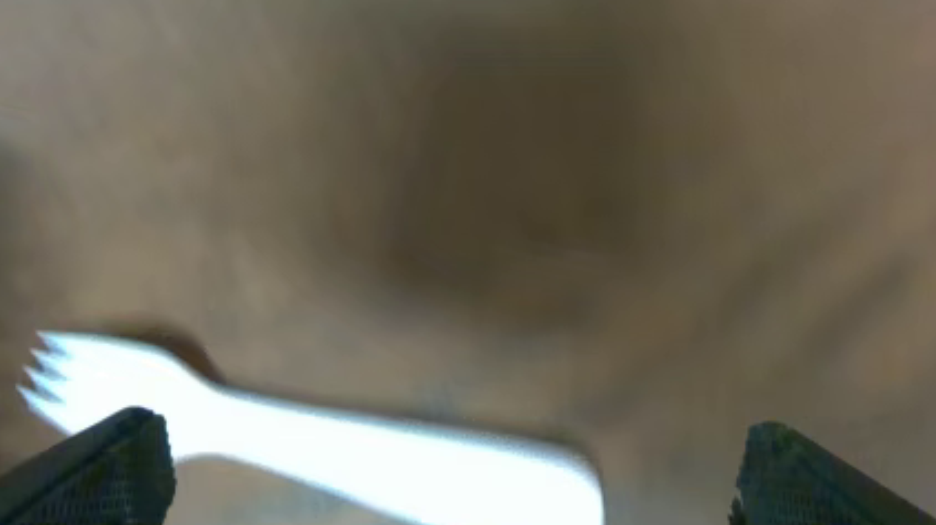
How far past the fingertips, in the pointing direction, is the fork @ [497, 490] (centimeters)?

6.5 centimeters

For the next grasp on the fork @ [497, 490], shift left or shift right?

right

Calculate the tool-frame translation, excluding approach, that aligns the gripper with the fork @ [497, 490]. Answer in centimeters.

right by 1.2 centimeters, down by 7.1 centimeters

